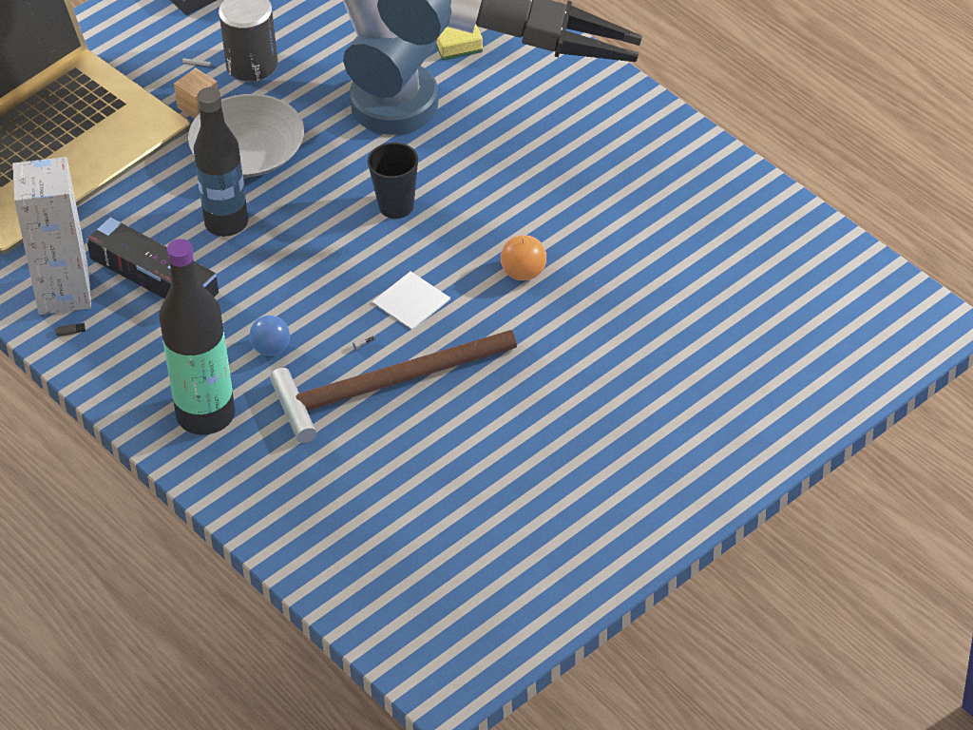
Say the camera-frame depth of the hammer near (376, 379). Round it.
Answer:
3.7 m.
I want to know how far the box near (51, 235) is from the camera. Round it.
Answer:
3.8 m.
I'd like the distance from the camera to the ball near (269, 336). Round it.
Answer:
3.8 m.
